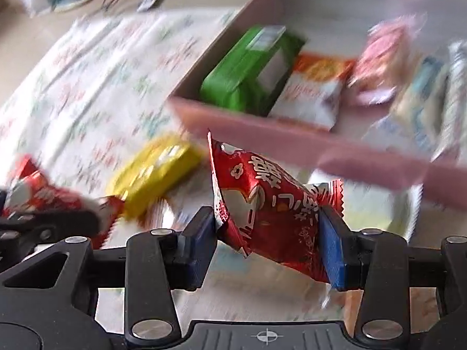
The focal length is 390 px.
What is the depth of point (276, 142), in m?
0.279
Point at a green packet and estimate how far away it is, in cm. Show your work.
Position in the image: (248, 78)
Edge pixels: (227, 54), (283, 87)
Apparent span = sqrt((283 - 227)**2 + (87 - 54)**2) = 65 px
Real span ~ 5.5 cm
Distance from the camera = focal length * real span / apparent span = 390 * 5.5 / 65 = 33.0 cm
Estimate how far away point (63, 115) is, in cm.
41.0
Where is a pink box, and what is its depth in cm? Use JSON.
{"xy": [334, 17], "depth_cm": 41.0}
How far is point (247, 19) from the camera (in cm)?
38.4
